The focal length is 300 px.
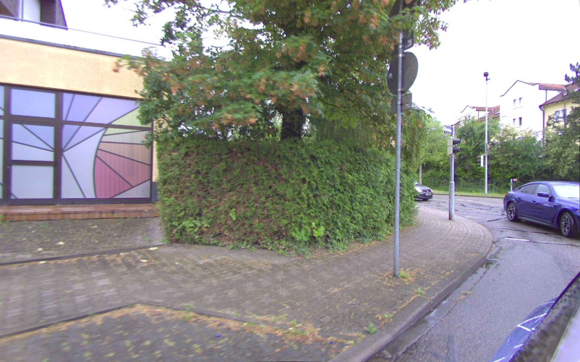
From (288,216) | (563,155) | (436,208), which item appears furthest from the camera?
(563,155)

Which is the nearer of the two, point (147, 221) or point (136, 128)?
point (147, 221)

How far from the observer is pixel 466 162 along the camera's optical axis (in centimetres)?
3318

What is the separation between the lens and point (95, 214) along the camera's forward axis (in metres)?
6.94

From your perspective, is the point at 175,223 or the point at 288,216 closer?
the point at 288,216

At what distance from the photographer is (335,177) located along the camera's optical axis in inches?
213

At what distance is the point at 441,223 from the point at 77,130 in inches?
414

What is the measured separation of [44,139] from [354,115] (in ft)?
26.9

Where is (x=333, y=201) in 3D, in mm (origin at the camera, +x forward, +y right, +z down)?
(5436, 864, 416)

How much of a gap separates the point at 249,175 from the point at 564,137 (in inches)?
1382

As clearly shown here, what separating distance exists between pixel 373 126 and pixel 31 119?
833 centimetres

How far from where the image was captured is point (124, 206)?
7.75 metres

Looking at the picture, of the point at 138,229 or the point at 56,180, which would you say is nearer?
the point at 138,229

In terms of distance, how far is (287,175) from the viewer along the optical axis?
4925 mm

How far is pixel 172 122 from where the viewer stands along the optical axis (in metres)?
5.33

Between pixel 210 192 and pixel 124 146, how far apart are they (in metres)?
4.58

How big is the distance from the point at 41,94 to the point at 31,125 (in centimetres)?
82

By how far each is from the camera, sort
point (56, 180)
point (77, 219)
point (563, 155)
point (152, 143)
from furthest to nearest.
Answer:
1. point (563, 155)
2. point (56, 180)
3. point (77, 219)
4. point (152, 143)

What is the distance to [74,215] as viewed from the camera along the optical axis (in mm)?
6767

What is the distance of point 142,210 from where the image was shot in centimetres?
734

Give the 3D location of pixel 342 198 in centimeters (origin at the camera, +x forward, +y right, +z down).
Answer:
(556, 105, 37)

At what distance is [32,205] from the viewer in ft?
24.2

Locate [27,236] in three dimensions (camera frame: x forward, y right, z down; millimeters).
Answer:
(5507, -4751, 1045)
